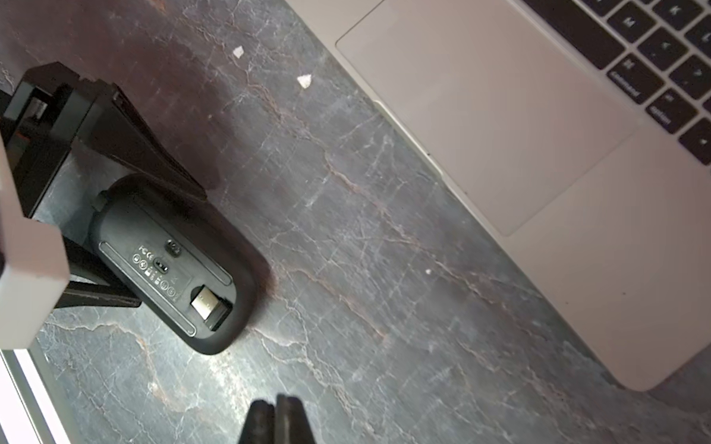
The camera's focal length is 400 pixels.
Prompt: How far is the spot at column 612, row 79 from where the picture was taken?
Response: 231 millimetres

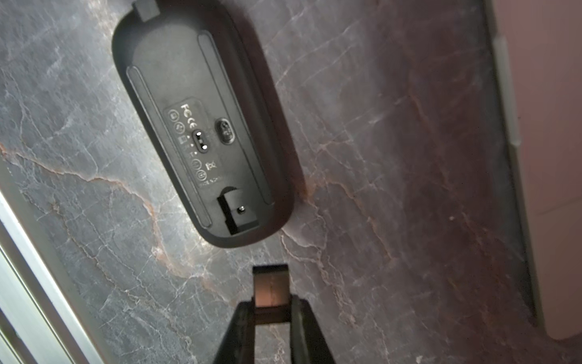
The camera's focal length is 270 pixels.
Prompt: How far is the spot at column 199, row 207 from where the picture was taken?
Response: 124 millimetres

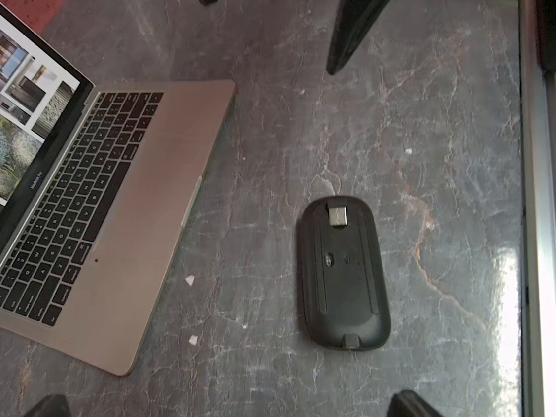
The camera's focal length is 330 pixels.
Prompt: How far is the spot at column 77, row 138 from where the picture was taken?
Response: 389 millimetres

